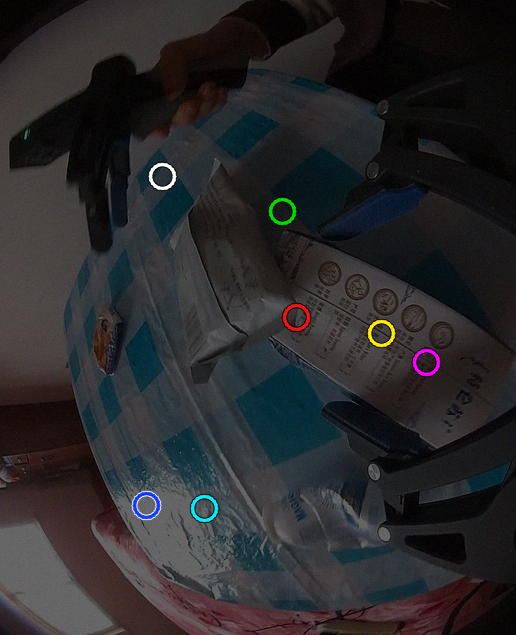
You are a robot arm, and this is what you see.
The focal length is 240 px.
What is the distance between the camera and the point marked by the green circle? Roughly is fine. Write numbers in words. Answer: One hundred fifty-nine millimetres
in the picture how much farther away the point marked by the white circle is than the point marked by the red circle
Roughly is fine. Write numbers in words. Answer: One hundred twenty-nine millimetres
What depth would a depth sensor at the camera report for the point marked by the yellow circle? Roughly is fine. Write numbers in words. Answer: Ninety-four millimetres
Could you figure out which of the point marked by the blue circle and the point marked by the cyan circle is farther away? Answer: The point marked by the blue circle
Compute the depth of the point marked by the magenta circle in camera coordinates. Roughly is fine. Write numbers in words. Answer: Eighty-two millimetres
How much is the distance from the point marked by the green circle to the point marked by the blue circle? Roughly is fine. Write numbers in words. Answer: Three hundred sixty-eight millimetres
